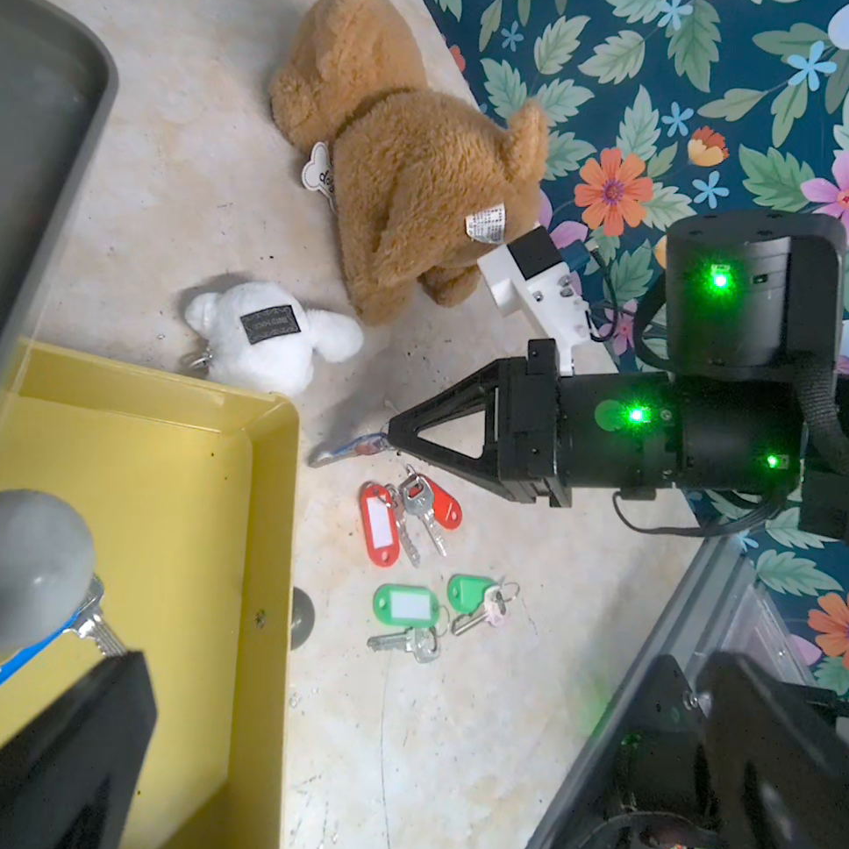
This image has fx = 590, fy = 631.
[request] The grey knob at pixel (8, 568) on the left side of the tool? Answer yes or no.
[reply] yes
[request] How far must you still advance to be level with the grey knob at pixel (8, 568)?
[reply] 18 mm
